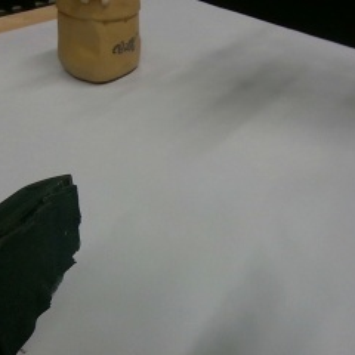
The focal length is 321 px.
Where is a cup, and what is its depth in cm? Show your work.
Position in the image: (98, 40)
Opposite edges: (58, 42), (139, 42)
Size in pixels = 139 - 58 = 81 px
True size ≈ 7.7 cm
Depth = focal length * true size / size in pixels = 321 * 7.7 / 81 = 30.5 cm
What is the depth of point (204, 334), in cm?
15.7
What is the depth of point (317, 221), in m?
0.222
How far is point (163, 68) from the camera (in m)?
0.359
